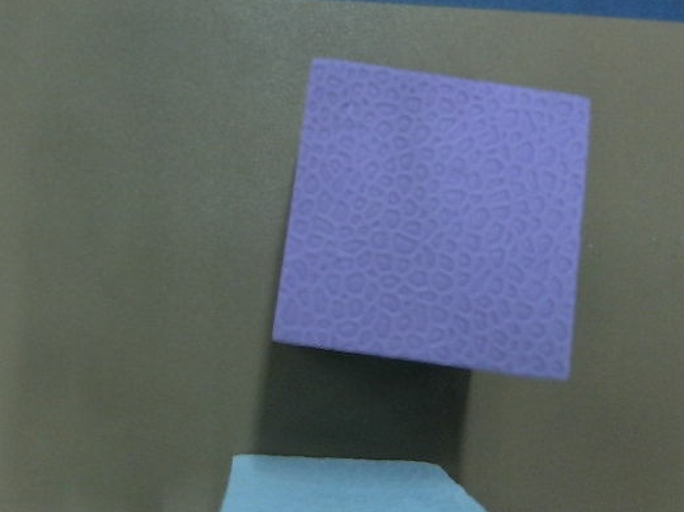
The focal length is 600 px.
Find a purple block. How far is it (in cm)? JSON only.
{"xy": [432, 242], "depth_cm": 12.4}
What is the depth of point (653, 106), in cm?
19.3
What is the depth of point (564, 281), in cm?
12.4
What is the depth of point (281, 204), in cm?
18.6
